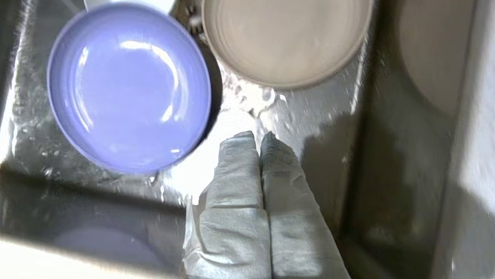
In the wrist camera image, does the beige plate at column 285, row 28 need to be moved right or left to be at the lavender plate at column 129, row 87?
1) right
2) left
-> 2) left
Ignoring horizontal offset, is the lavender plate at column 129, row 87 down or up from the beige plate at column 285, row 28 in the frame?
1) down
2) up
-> 1) down
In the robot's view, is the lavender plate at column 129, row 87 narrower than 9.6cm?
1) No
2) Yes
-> 1) No
